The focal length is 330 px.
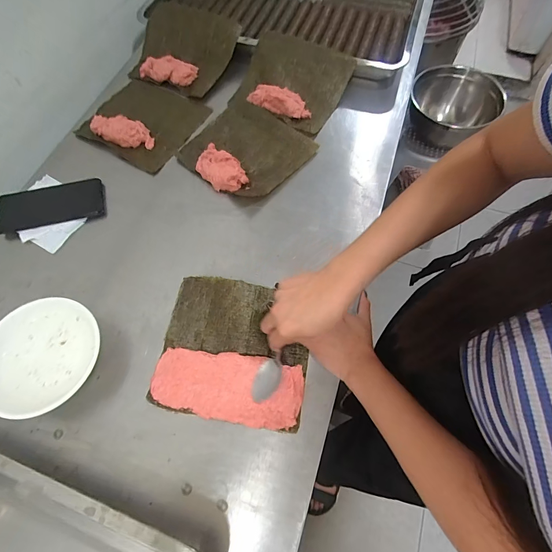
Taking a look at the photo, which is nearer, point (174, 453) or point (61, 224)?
point (174, 453)

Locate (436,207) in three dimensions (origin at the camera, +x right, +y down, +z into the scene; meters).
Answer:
(0.160, -0.069, 0.325)

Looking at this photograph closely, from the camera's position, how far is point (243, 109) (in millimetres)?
633

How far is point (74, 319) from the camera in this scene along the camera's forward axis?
0.447 meters

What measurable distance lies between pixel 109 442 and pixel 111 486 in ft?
0.154

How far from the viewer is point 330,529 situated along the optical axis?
100.5 centimetres

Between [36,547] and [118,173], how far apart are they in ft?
1.729

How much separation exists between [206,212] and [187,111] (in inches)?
9.34

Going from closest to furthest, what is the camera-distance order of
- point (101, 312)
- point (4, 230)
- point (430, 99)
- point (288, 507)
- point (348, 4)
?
point (288, 507), point (101, 312), point (4, 230), point (348, 4), point (430, 99)

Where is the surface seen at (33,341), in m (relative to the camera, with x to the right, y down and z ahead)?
(-0.327, 0.088, 0.447)

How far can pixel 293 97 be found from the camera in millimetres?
622

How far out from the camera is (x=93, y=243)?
526 mm

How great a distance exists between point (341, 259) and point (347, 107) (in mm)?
414

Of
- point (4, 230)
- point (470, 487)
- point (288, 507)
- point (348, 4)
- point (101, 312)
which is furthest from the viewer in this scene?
point (348, 4)

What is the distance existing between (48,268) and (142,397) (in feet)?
0.849

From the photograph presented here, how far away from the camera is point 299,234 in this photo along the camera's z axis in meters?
0.528

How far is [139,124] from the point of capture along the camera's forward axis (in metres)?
0.604

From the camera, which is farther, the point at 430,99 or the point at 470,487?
the point at 430,99

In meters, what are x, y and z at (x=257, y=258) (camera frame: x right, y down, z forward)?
(-0.029, -0.028, 0.514)

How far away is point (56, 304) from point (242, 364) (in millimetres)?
263

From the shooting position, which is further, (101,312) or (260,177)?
(260,177)

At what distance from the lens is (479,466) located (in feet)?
0.921

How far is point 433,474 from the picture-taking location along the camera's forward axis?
11.33 inches
